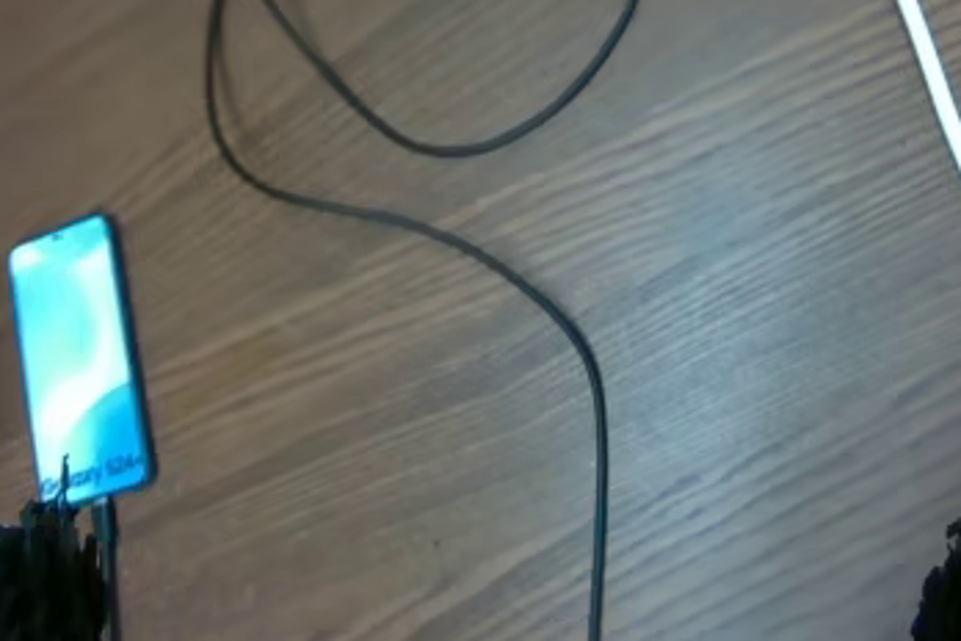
Measured end to end, the phone seen at column 67, row 283 is approximately one hundred fifty-five millimetres.
From the viewpoint of this photo, the phone seen at column 67, row 283 is five hundred seventeen millimetres away.
